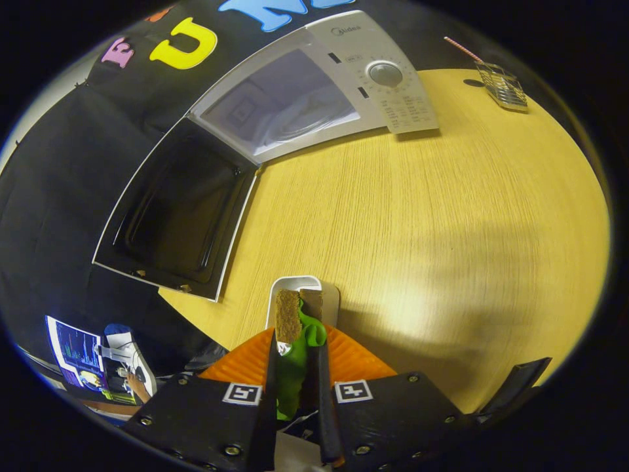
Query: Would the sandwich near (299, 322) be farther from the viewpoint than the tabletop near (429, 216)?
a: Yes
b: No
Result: b: No
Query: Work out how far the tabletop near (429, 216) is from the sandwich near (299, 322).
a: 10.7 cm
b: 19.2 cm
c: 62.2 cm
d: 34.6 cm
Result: b: 19.2 cm
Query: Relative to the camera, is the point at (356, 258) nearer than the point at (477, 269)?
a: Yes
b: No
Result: b: No
